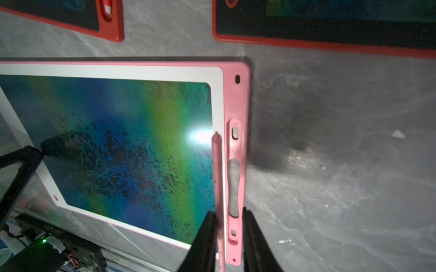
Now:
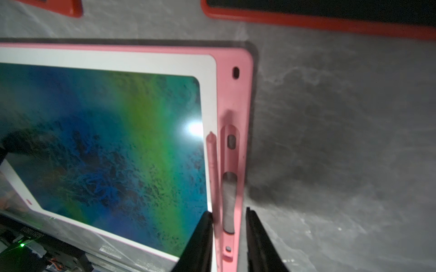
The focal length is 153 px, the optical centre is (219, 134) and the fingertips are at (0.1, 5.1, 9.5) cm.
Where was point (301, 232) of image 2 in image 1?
[295, 211]
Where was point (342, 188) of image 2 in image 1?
[324, 169]
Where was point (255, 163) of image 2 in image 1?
[254, 150]
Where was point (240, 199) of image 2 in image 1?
[243, 183]
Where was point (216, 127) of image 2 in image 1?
[223, 121]
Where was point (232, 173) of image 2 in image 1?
[236, 160]
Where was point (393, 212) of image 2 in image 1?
[367, 188]
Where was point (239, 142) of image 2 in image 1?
[241, 133]
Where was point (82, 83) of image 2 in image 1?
[118, 90]
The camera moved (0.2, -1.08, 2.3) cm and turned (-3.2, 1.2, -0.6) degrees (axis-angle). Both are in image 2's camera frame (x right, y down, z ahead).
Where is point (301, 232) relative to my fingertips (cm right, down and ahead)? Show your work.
Match in image 1: (295, 211)
Lens distortion: small
Without the rotation = (295, 211) rotated by (3.2, -1.2, 0.6) degrees = (288, 201)
Parallax in y = 201 - 232 = -31 px
Pixels from centre = 201 - 134 = 67 px
Depth = (focal length × move down - pixels from centre × move ahead) / parallax = (153 × (-1.08) - 67 × 2.3) / (-31) = (-165.24 - 154.1) / (-31) = -319.34 / (-31) = 10.3 cm
Right of the camera ≈ 5.5 cm
Down from the camera ≈ 6.2 cm
From the fingertips = (right, down, depth) - fingertips = (5.5, 6.2, 10.3) - (0.1, 5.1, 9.5) = (5.4, 1.1, 0.8) cm
Would closing now pinch that exact spot? no
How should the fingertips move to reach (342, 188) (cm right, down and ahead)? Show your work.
Match in image 1: (324, 169)
Lens distortion: small
Without the rotation = (324, 169) rotated by (3.2, -1.2, 0.6) degrees = (318, 161)
Parallax in y = 161 - 188 = -27 px
Pixels from centre = 161 - 134 = 27 px
Depth = (focal length × move down - pixels from centre × move ahead) / parallax = (153 × (-1.08) - 27 × 2.3) / (-27) = (-165.24 - 62.1) / (-27) = -227.34 / (-27) = 8.4 cm
Right of the camera ≈ 6.8 cm
Down from the camera ≈ 2.8 cm
From the fingertips = (right, down, depth) - fingertips = (6.8, 2.8, 8.4) - (0.1, 5.1, 9.5) = (6.7, -2.3, -1.1) cm
Would closing now pinch that exact spot? no
